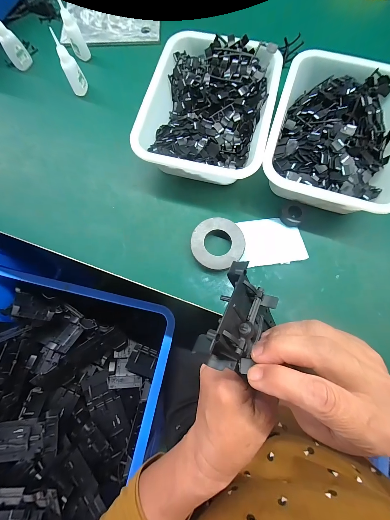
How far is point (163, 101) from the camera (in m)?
0.307
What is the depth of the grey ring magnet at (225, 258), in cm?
31.1
